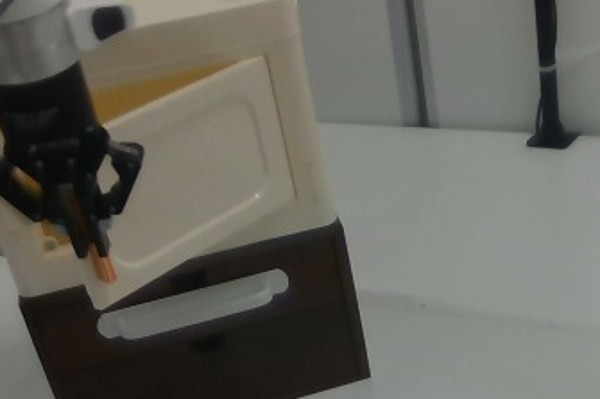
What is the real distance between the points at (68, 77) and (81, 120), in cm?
3.5
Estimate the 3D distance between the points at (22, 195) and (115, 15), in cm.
17.5
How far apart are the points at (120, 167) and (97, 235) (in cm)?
7.4
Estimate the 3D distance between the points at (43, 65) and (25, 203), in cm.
14.6
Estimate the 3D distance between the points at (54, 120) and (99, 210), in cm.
10.1
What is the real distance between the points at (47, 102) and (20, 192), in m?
0.109
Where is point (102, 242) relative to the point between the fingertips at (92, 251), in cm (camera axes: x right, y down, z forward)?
1.4, -0.6, -1.6
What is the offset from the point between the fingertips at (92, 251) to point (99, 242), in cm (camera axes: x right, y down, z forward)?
1.2, -0.6, -1.8
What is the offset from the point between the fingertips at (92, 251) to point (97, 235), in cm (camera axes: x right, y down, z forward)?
1.2, -1.2, -2.3
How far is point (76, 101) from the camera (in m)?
0.859
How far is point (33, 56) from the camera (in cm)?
81.1
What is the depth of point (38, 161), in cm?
89.1
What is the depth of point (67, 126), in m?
0.861
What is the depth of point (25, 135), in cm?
85.6
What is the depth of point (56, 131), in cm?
85.8
